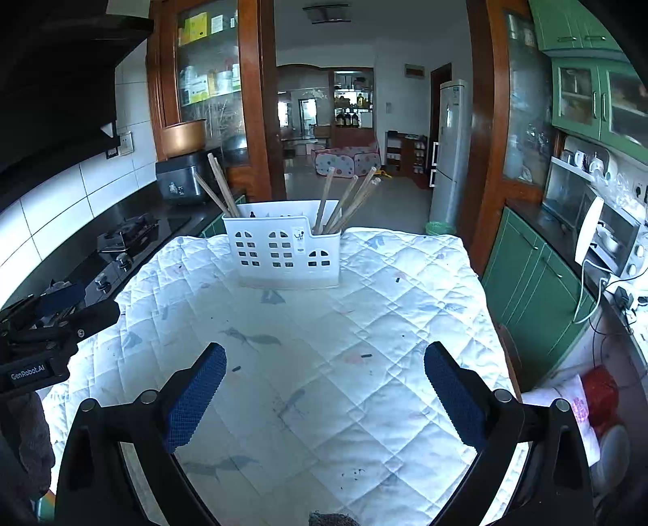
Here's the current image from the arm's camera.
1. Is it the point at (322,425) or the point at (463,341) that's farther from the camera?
the point at (463,341)
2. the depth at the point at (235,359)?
Maybe 32.8 centimetres.
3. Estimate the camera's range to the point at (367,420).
Maybe 25.1 centimetres.
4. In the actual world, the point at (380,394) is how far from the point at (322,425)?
About 8.1 centimetres, straight-line.
